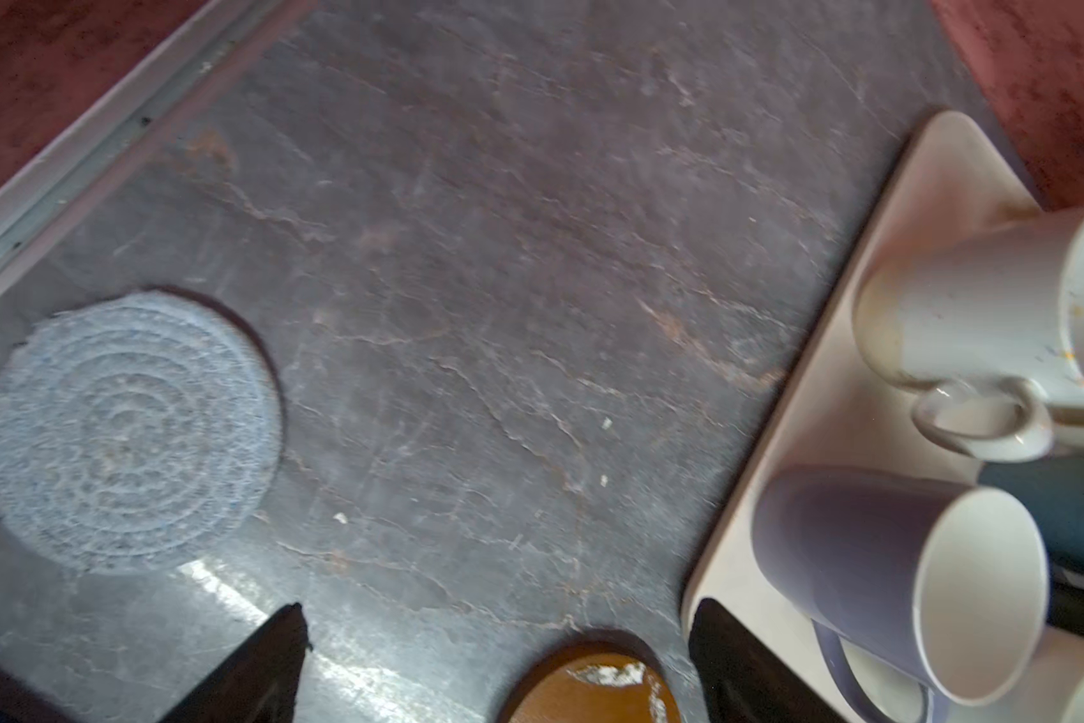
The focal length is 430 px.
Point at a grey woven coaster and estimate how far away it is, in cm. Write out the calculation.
Position in the image: (131, 432)
Opposite edges: (93, 304), (165, 568)
Apparent span = sqrt((165 - 93)^2 + (568 - 304)^2) = 274 px
Actual span: about 10.5 cm
Distance = focal length * actual span / apparent span = 430 * 10.5 / 274 = 16.5 cm
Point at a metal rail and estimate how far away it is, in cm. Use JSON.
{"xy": [57, 173], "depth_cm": 17.9}
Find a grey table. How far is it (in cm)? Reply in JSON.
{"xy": [488, 266], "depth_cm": 22.1}
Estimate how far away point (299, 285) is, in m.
0.198
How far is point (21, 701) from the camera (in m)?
0.172
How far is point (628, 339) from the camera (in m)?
0.242
